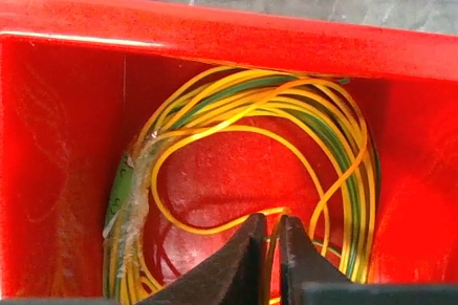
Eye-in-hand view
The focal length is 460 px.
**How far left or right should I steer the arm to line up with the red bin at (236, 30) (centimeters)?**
Left 0.5 cm.

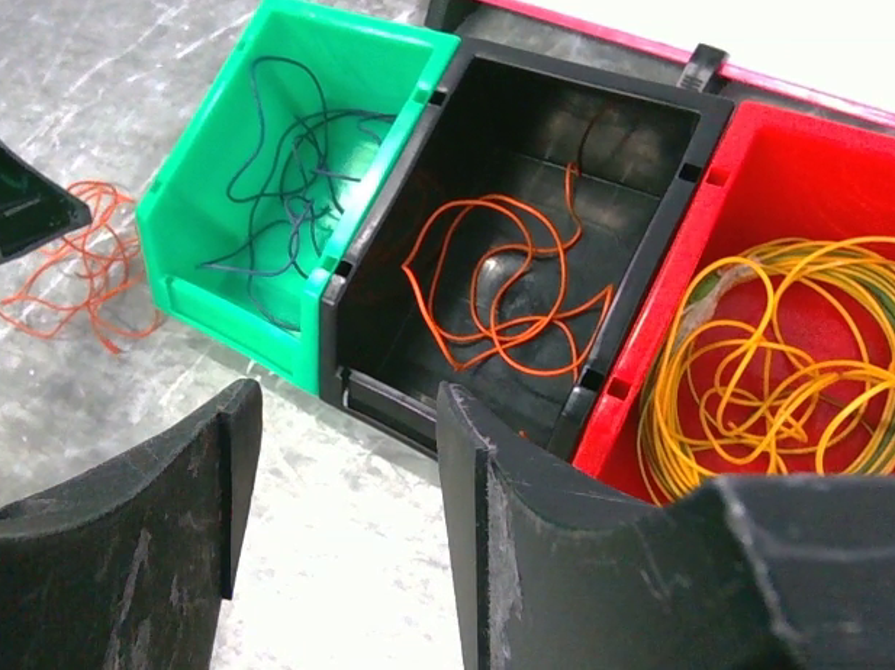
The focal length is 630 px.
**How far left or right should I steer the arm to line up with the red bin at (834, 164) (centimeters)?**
Right 17.6 cm.

